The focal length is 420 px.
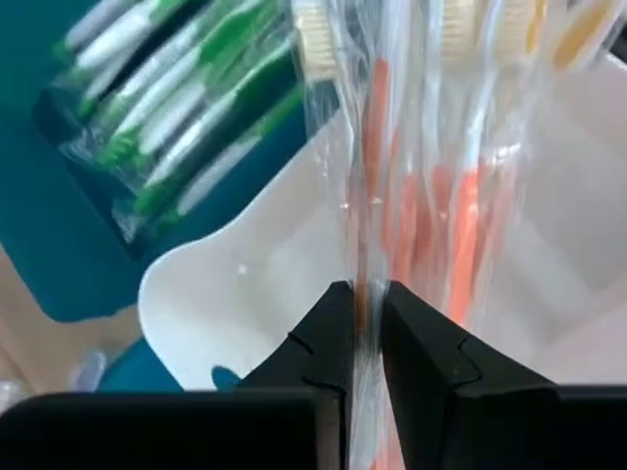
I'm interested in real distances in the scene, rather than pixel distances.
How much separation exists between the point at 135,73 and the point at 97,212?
0.084m

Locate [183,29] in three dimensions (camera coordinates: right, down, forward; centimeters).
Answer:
(-7.3, -11.6, 24.3)

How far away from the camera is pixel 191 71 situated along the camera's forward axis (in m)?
0.218

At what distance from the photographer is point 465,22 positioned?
0.464ft

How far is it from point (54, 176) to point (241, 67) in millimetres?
132

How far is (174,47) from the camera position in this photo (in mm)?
242

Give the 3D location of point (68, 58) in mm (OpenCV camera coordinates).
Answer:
(-147, -107, 261)

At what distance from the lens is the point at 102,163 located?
0.773 feet

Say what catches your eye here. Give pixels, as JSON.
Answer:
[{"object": "wrapped orange toothbrush", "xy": [376, 157]}]

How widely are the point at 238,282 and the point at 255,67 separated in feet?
0.351

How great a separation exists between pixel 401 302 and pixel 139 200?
184 millimetres

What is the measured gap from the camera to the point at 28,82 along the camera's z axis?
26.7 cm

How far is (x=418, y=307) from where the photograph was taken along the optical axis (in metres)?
0.088

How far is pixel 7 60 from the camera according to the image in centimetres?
25.3

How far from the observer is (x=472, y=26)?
0.141 meters

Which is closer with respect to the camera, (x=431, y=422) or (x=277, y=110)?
(x=431, y=422)

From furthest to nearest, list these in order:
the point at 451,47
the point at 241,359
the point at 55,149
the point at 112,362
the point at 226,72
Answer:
the point at 55,149 → the point at 112,362 → the point at 226,72 → the point at 241,359 → the point at 451,47

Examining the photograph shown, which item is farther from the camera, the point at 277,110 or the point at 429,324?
the point at 277,110
